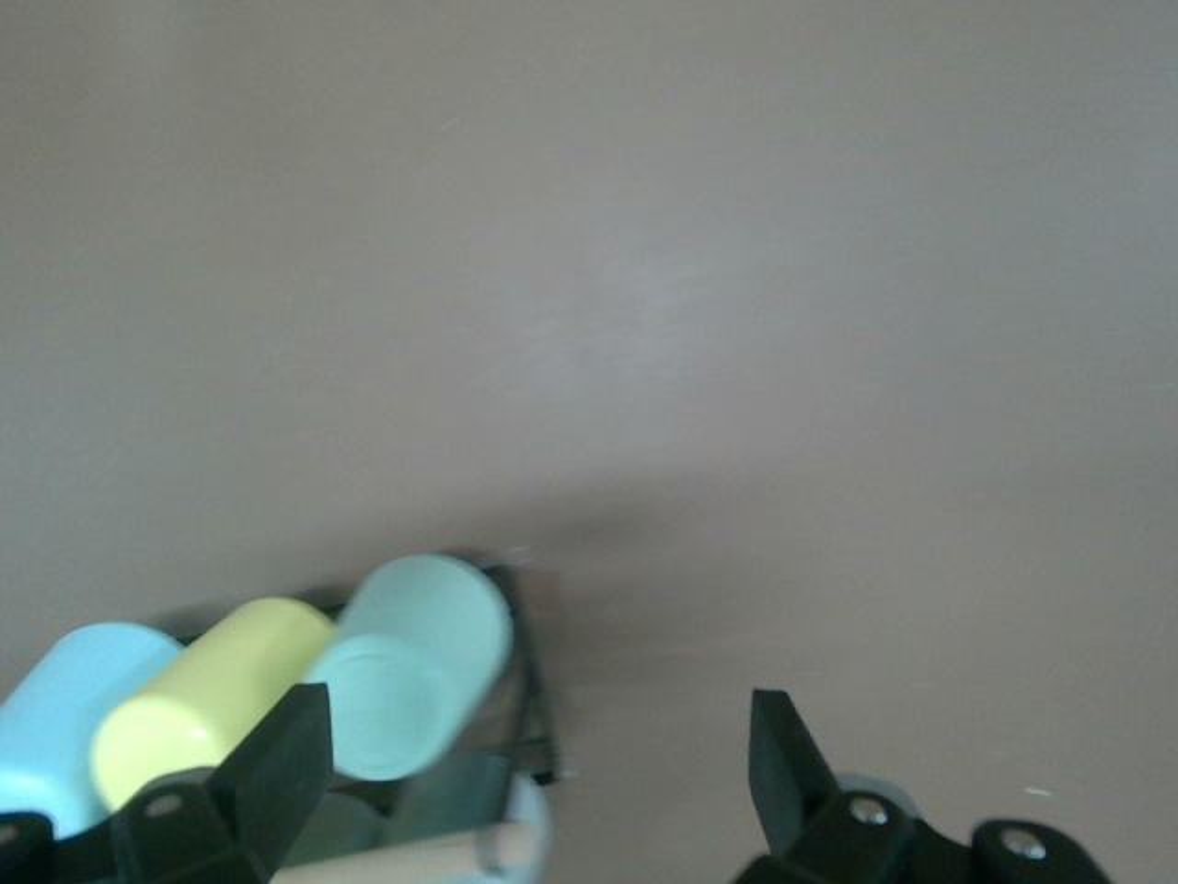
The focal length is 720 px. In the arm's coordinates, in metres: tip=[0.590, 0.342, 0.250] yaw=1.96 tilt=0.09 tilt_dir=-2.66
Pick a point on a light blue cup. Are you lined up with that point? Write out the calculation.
Light blue cup: pixel (418, 649)
Where the gripper would land: (575, 535)
Error right in the image ≈ -0.057 m
Error up in the image ≈ -0.021 m
Image right, in the arm's axes = (cos(yaw), sin(yaw)) = (cos(1.96), sin(1.96)) = (-0.379, 0.925)
Image up, in the arm's axes = (-sin(yaw), cos(yaw)) = (-0.925, -0.379)
Move = error right × image right + error up × image up = -0.057 × (-0.379, 0.925) + (-0.021) × (-0.925, -0.379) = (0.041, -0.045) m
Goal = tip + move = (0.590, 0.342) + (0.041, -0.045) = (0.631, 0.297) m
Distance to move = √(0.041² + (-0.045)²) = 0.061 m
Lined up (within 0.02 m)? 0.061 ≥ 0.02, so no
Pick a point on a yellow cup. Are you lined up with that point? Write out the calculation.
Yellow cup: pixel (186, 719)
Where the gripper would land: (575, 535)
Error right in the image ≈ -0.142 m
Error up in the image ≈ -0.043 m
Image right, in the arm's axes = (cos(yaw), sin(yaw)) = (cos(1.96), sin(1.96)) = (-0.379, 0.925)
Image up, in the arm's axes = (-sin(yaw), cos(yaw)) = (-0.925, -0.379)
Move = error right × image right + error up × image up = -0.142 × (-0.379, 0.925) + (-0.043) × (-0.925, -0.379) = (0.094, -0.115) m
Goal = tip + move = (0.590, 0.342) + (0.094, -0.115) = (0.684, 0.227) m
Distance to move = √(0.094² + (-0.115)²) = 0.149 m
Lined up (within 0.02 m)? 0.149 ≥ 0.02, so no
